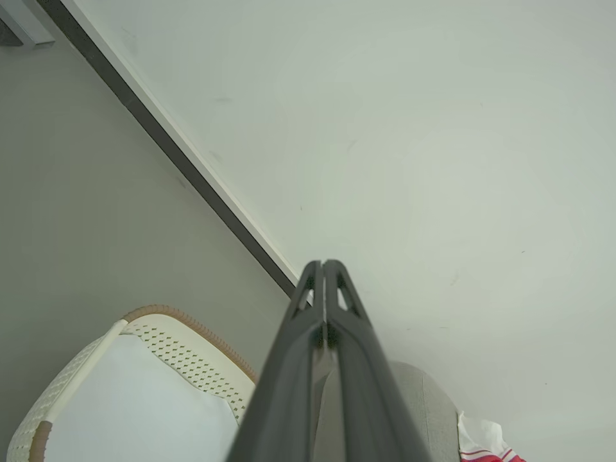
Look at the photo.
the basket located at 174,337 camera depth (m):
0.444
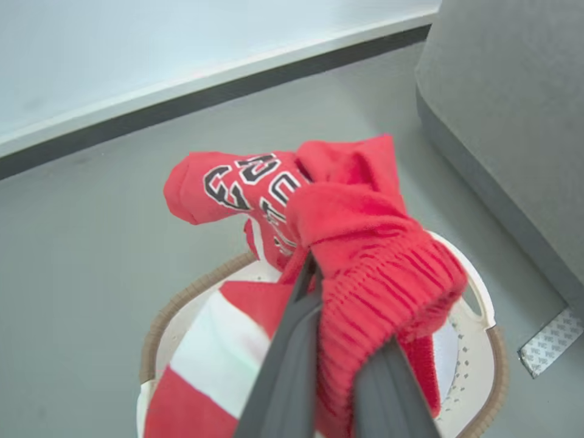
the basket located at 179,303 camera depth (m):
0.280
